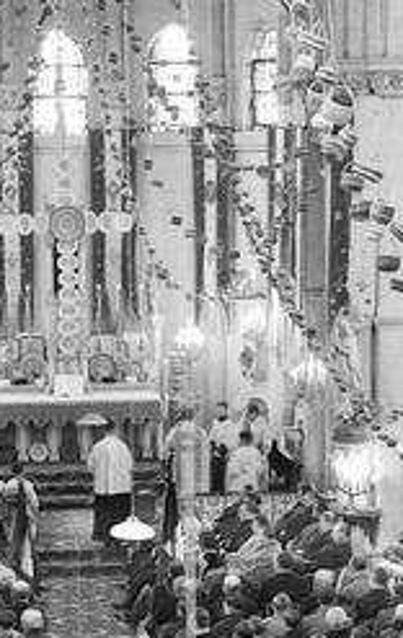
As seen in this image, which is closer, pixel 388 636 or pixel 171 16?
pixel 388 636

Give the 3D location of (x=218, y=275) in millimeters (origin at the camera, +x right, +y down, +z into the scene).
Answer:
(263, -693, 31222)

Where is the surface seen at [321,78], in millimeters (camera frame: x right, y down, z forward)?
(807, -1617, 13353)

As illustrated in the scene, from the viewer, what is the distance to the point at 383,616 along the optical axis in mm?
16404

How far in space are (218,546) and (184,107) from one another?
14.0 m

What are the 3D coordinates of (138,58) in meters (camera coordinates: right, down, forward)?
(-1.09, -4.48, 33.89)

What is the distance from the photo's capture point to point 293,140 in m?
26.4

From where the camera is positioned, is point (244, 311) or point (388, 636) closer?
point (388, 636)

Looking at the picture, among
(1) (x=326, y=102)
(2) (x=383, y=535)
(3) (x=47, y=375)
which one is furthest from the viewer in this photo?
(3) (x=47, y=375)

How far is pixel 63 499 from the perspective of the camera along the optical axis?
27770 mm

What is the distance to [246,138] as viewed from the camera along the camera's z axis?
33.2 metres

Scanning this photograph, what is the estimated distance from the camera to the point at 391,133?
948 inches

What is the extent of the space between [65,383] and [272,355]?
3.15m

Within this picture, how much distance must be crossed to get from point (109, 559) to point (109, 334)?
29.1ft

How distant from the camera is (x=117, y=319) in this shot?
107ft

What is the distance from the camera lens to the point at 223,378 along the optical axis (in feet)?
106

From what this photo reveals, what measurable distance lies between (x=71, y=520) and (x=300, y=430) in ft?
11.6

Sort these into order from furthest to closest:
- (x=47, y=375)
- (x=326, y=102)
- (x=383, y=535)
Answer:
(x=47, y=375)
(x=383, y=535)
(x=326, y=102)

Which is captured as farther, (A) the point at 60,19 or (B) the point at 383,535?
(A) the point at 60,19

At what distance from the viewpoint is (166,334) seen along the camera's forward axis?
33054 millimetres

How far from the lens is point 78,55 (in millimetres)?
34263

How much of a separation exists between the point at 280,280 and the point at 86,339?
12855mm

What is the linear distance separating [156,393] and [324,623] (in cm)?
1372
